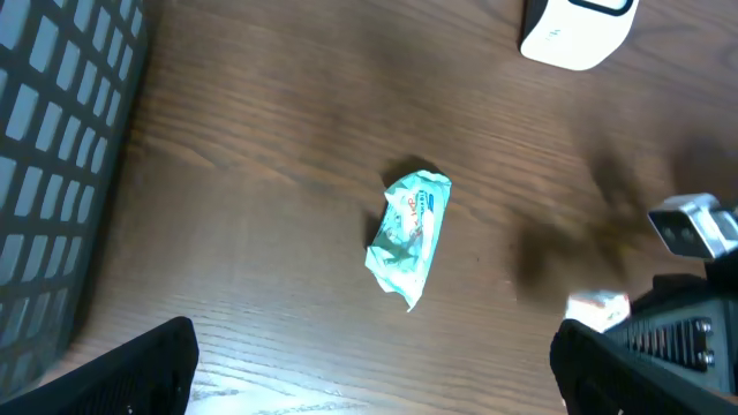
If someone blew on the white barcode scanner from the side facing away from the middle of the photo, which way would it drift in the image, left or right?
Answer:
left
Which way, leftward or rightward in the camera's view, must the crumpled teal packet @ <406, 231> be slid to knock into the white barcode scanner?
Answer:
rightward
